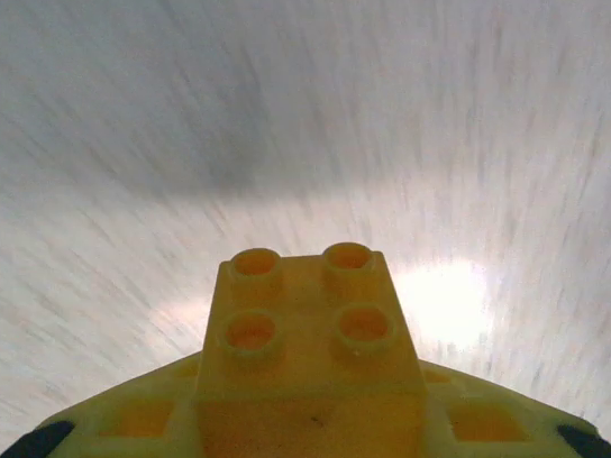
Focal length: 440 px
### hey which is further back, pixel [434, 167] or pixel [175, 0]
pixel [434, 167]

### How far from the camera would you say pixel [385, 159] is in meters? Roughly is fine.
about 0.15 m

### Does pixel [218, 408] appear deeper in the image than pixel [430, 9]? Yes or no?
no

